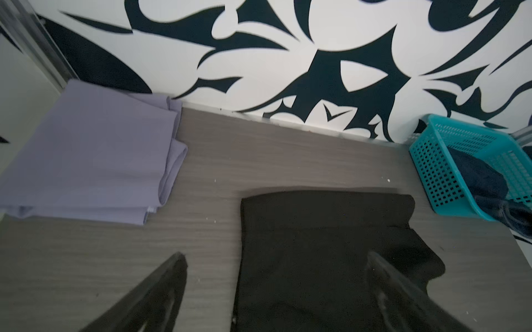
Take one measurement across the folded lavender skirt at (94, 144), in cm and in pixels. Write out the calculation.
Physical span ~ 23.1 cm
Opposite edges: (90, 220), (98, 86)
Apparent span = sqrt((98 - 90)**2 + (220 - 86)**2) = 134 px
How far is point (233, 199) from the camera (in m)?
0.362
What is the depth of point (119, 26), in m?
0.320
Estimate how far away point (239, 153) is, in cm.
41.3
